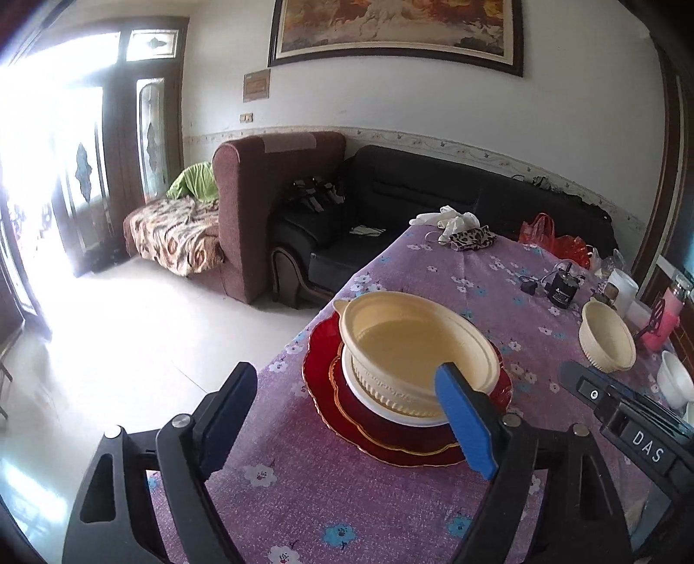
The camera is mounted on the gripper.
(1) Camera distance of the spot at pixel (x=364, y=106)?
Solution: 61.1 inches
(2) checking depth order, the spot at pixel (x=161, y=358) or the spot at pixel (x=306, y=310) nearer the camera?
Solution: the spot at pixel (x=161, y=358)
(3) From the camera, how far is the spot at pixel (x=503, y=142)?
Solution: 50.7 inches
